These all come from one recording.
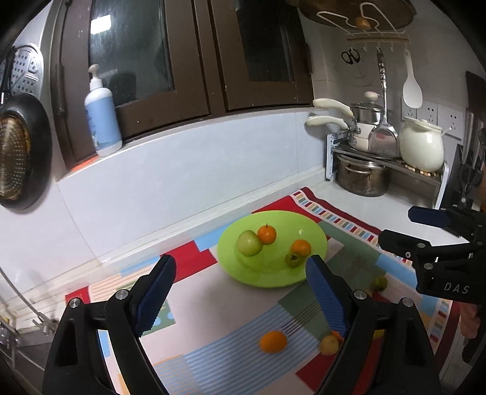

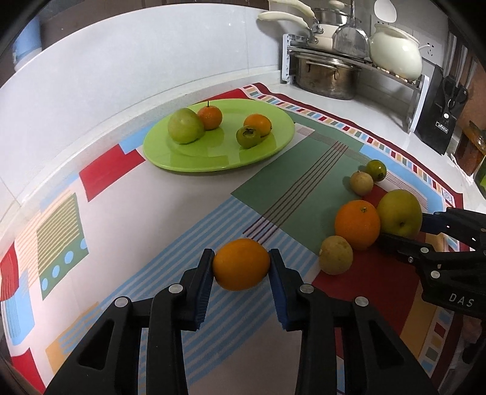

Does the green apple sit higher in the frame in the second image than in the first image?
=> Yes.
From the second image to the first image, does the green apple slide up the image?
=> No.
